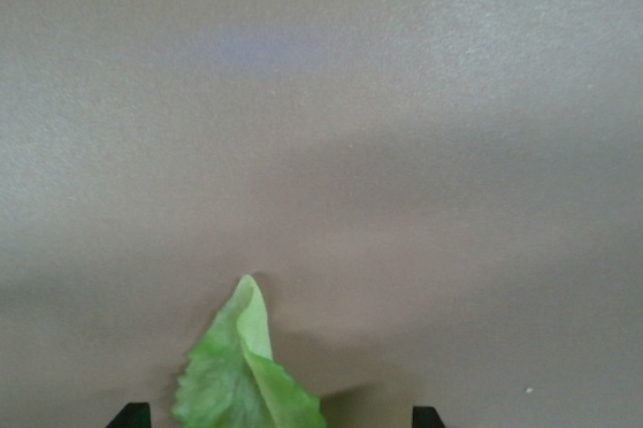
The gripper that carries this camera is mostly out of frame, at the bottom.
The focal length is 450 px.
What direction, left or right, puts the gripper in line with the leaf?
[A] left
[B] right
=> [A]
